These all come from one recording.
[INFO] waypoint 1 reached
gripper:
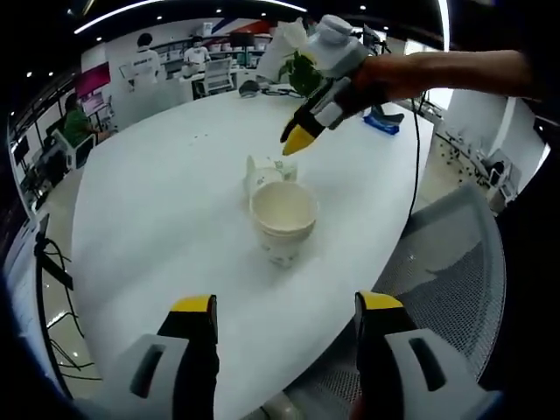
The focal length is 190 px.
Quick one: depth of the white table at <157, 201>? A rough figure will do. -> about 33 centimetres
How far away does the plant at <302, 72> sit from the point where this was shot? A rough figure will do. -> about 64 centimetres
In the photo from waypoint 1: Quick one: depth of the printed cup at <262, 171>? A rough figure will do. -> about 29 centimetres
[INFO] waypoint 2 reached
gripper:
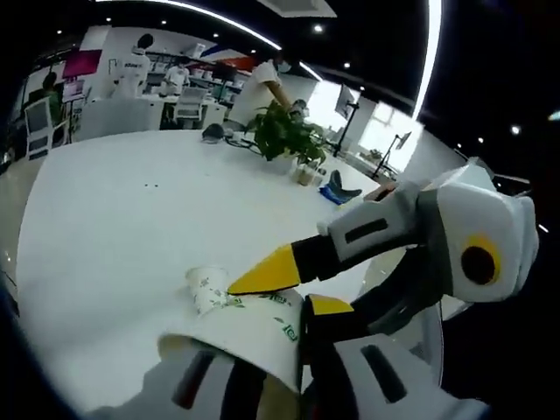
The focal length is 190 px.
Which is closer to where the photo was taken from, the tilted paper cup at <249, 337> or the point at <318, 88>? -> the tilted paper cup at <249, 337>
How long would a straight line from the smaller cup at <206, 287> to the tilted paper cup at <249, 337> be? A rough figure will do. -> about 20 centimetres
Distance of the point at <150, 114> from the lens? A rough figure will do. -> about 72 centimetres
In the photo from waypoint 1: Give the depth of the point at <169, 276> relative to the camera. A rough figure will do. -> about 23 centimetres
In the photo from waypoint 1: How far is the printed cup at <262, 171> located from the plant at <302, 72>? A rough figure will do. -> about 65 centimetres
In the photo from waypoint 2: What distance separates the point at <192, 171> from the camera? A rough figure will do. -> about 59 centimetres
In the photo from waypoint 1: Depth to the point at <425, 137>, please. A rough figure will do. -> about 78 centimetres
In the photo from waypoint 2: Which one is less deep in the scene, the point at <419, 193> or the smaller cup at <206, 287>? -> the point at <419, 193>
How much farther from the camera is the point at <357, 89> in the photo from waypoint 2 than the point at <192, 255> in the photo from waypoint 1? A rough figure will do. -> 418 centimetres
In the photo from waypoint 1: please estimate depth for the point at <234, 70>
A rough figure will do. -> about 234 centimetres
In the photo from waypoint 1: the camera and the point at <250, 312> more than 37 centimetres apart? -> no
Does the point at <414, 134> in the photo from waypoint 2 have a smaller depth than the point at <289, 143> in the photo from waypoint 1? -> no
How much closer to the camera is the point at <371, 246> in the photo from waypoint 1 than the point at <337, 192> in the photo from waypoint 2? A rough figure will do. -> 52 centimetres
